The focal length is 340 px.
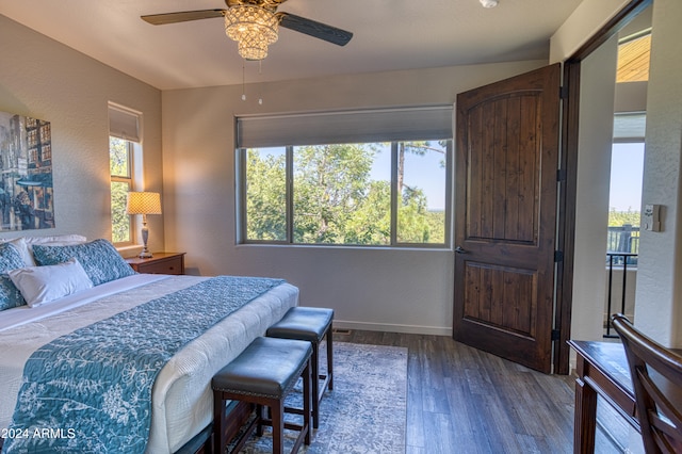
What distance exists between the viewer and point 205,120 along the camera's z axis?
156 inches

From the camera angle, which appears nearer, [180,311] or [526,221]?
[180,311]

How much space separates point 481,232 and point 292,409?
2.21m

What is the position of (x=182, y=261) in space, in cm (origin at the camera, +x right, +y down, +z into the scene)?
(-181, 40, 387)

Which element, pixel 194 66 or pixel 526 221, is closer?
pixel 526 221

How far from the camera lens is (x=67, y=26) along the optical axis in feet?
8.59

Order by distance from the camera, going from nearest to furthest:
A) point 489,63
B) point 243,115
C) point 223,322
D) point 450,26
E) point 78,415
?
1. point 78,415
2. point 223,322
3. point 450,26
4. point 489,63
5. point 243,115

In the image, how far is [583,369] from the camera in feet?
4.51

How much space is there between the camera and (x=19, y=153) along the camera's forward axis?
102 inches

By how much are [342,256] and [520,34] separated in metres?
2.56

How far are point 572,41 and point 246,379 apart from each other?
3.08m

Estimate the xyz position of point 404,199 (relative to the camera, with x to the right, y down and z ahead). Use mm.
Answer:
(684, -293, 3648)

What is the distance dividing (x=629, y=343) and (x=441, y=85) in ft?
10.2

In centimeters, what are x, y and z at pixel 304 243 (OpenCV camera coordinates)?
(-43, 19, 393)

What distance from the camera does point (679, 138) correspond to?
4.62 feet

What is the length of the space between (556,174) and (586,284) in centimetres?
91

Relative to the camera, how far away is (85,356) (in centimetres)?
138

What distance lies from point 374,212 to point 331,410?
2085 mm

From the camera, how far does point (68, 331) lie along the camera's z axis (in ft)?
5.33

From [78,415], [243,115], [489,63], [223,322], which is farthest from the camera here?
[243,115]

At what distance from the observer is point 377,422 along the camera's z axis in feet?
6.86

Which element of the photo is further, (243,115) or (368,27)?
(243,115)

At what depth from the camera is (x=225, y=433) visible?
5.21ft
